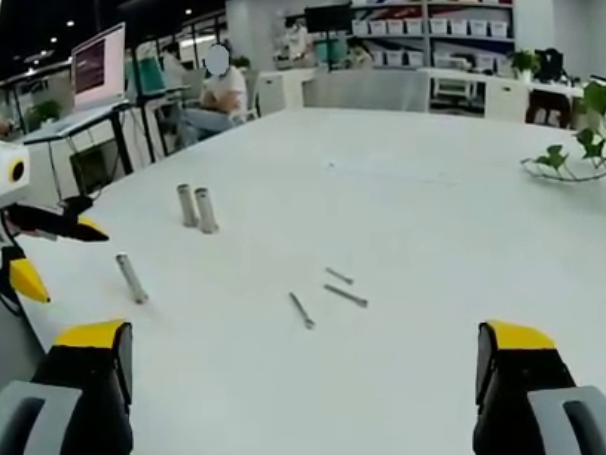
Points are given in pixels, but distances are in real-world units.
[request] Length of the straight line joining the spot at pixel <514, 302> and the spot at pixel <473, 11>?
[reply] The distance is about 5.453m.
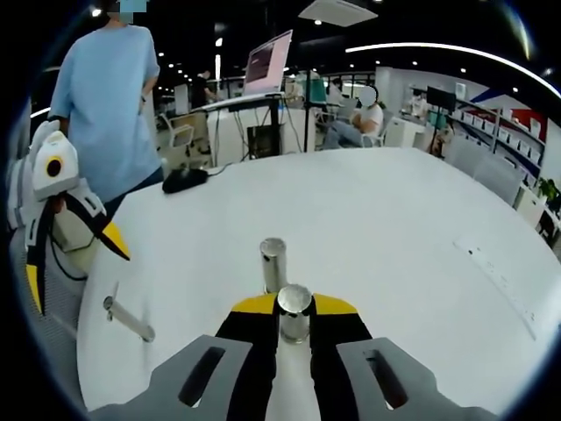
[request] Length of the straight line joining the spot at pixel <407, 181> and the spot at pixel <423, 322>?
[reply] The distance is about 0.352m.
